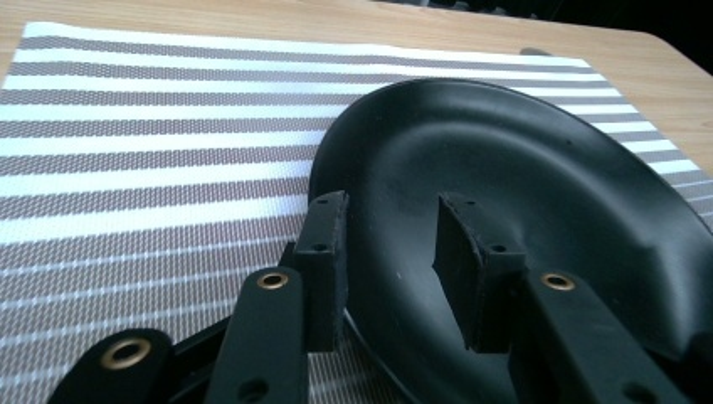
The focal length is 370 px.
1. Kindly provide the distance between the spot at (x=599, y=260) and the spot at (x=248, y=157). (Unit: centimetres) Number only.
19.1
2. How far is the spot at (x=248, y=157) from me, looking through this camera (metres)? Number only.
0.184
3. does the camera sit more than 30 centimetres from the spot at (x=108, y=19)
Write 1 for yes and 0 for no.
0
